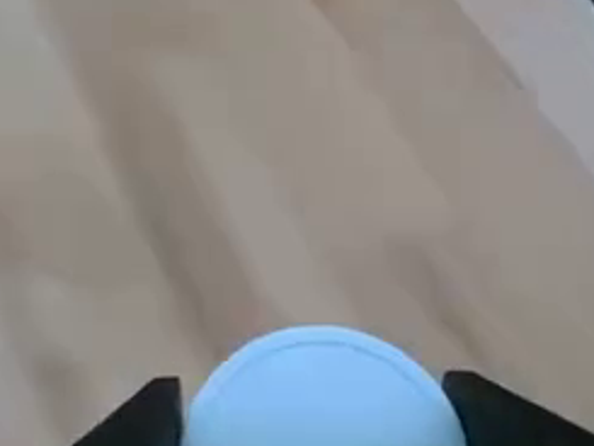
Input: how far between point x=449, y=192 and point x=292, y=83
[mm] Leave out the unit.
Output: 63
Input: how far between point x=544, y=3 and point x=522, y=144
[mm] Leave out the unit.
Output: 59
Input: how far between point x=112, y=93 and point x=195, y=10
[mm] Leave out the unit.
Output: 43
Input: How far away from the viewer does point x=195, y=10 sit (mm)? Leave out the unit.
Output: 277
Input: Determine whether point x=524, y=282 is located at a distance greater than 560 mm from the camera. Return a boolean.
Output: false
Input: What's the range from the camera to point x=449, y=192 (mm)? Leave out the unit.
Output: 245
Input: Would you say point x=522, y=144 sits under 100 mm away from the camera? Return a boolean.
Output: false
